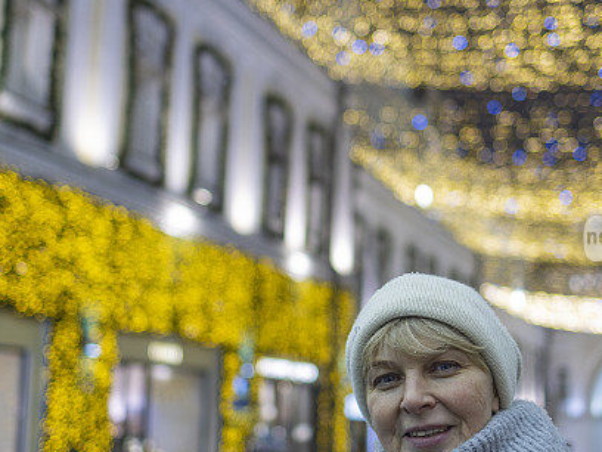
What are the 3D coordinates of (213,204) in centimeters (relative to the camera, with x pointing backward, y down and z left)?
(-2275, -41, 169)

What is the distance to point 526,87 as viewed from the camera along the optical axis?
21837mm

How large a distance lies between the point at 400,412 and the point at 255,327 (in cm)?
2241

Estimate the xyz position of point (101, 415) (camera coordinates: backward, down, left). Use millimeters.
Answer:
(-18431, 2954, 3113)

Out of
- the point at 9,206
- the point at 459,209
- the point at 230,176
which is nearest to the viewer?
the point at 9,206

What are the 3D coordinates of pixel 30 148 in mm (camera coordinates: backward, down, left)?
(-16795, -1095, 3829)

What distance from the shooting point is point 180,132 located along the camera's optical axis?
21729 mm

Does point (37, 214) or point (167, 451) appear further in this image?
point (167, 451)

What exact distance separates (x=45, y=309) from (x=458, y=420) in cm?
1566

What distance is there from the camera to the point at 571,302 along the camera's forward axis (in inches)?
1655

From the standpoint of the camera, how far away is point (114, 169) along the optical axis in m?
19.2

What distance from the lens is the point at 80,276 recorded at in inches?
712

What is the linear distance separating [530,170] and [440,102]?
4.69 metres

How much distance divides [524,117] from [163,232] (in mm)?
8158

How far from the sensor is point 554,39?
60.6 feet

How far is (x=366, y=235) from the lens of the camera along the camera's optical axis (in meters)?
32.0

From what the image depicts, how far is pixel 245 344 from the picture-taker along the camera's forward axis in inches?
941

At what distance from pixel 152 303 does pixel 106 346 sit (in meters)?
1.64

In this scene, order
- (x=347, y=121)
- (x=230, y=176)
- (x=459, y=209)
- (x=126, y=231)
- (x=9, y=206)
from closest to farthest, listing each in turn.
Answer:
1. (x=9, y=206)
2. (x=126, y=231)
3. (x=230, y=176)
4. (x=347, y=121)
5. (x=459, y=209)

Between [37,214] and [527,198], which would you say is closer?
[37,214]

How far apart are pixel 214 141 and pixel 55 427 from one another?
25.4 feet

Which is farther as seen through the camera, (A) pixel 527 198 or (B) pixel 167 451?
(A) pixel 527 198

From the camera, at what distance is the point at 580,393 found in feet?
179
